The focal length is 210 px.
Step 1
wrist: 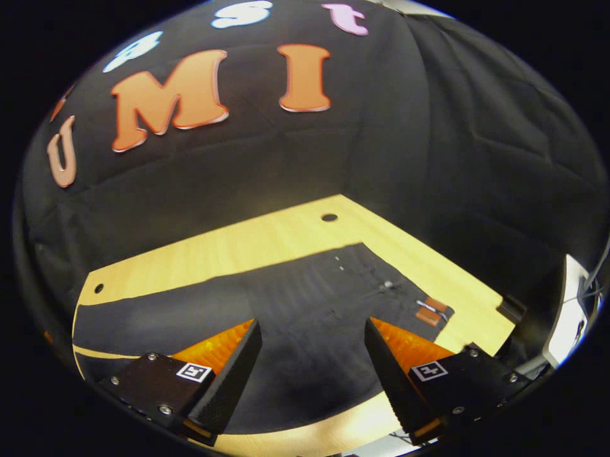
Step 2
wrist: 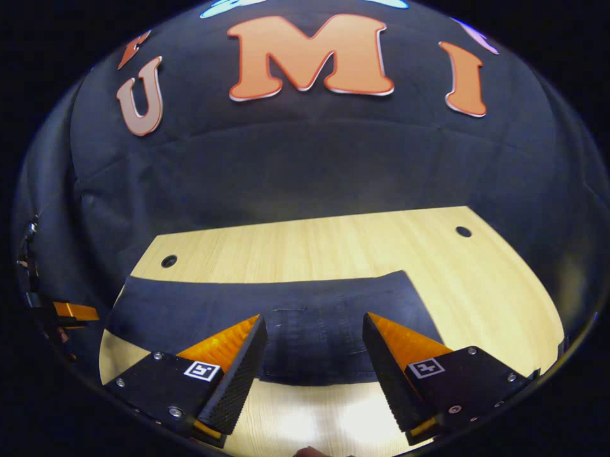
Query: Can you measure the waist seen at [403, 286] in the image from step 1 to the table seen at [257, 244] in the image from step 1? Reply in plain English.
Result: Straight line: 412 mm.
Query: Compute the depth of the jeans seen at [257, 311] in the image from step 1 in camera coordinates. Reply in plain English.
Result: Its depth is about 333 mm.
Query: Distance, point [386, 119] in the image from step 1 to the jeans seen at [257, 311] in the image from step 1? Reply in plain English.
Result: Just about 832 mm.
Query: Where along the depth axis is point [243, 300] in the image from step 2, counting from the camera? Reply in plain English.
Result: About 367 mm.
